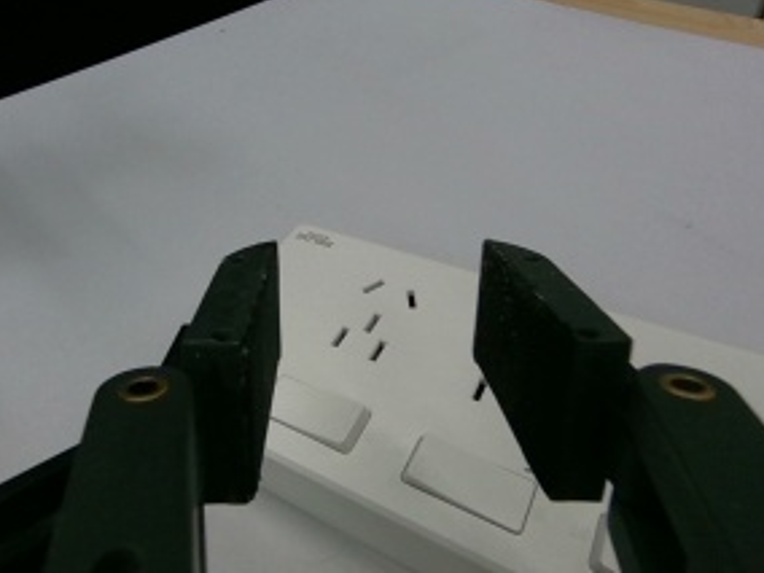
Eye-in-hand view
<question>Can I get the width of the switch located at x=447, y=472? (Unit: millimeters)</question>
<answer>12mm</answer>
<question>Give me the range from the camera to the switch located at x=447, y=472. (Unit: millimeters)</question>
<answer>142mm</answer>
